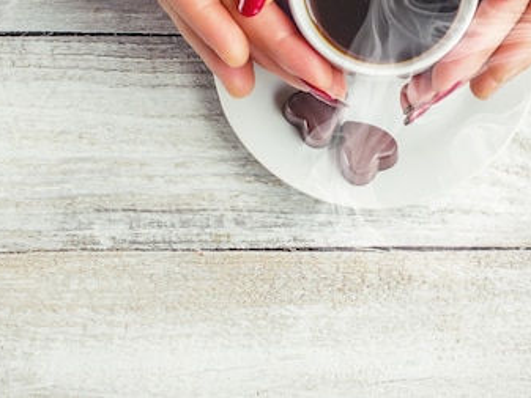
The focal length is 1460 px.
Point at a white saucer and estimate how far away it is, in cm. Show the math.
Location: (378, 104)
Edge pixels: (240, 139), (511, 136)
Size in the image = sqrt((511 - 240)**2 + (139 - 136)**2) = 271 px
Real size ~ 11.9 cm
Distance = focal length * real size / size in the image = 1460 * 11.9 / 271 = 64.1 cm
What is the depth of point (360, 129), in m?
0.63
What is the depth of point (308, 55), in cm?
58.6
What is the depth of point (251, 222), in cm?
67.6
